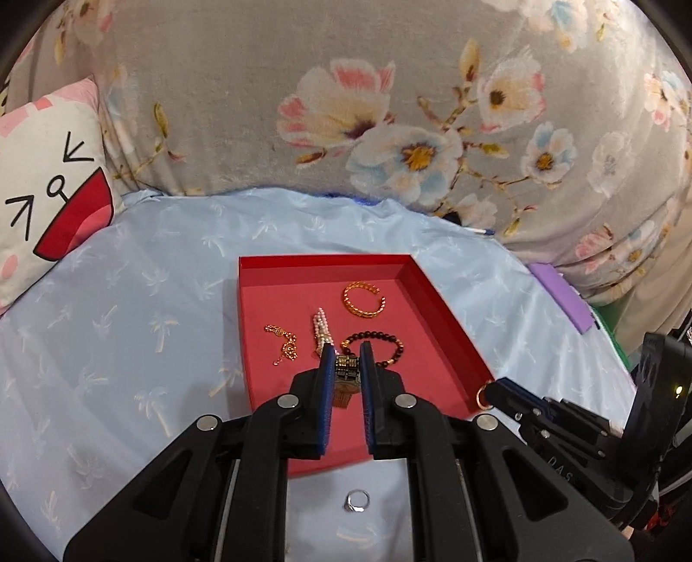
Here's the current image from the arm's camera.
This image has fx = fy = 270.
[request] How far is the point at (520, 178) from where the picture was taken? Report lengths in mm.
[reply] 469
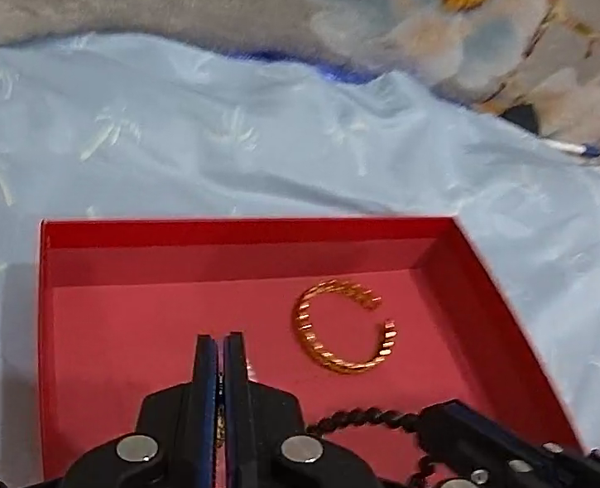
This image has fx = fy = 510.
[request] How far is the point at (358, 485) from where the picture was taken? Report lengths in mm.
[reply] 71
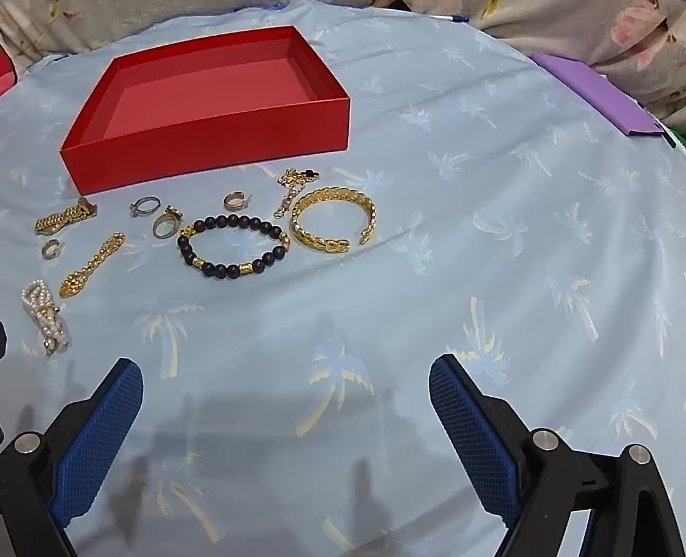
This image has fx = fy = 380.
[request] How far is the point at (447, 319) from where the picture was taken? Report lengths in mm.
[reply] 215
